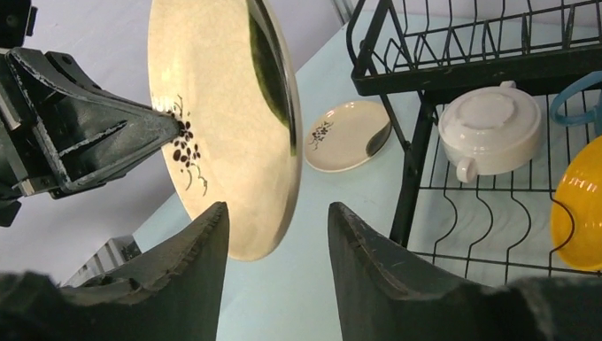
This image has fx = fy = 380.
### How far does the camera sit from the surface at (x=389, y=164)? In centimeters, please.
56.5

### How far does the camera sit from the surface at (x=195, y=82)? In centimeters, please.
21.5

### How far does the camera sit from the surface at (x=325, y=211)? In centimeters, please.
56.3

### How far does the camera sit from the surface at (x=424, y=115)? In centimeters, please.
51.2

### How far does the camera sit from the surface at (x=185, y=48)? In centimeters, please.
20.9

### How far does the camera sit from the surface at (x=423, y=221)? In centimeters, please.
45.8

